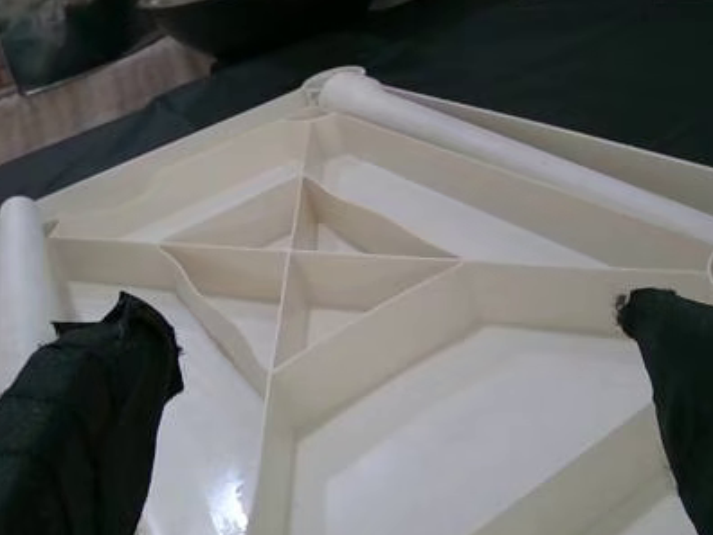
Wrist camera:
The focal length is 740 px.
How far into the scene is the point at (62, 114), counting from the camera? The distance between the camera and the point at (62, 114) comes out to 111.6 centimetres.
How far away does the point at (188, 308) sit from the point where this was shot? From the viewpoint of this photo, the point at (188, 308) is 41.3 centimetres away.
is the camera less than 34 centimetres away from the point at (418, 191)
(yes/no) no
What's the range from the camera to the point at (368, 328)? Judging by eye, the point at (368, 328) is 32.0 centimetres from the camera.
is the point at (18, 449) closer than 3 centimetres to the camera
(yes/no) no
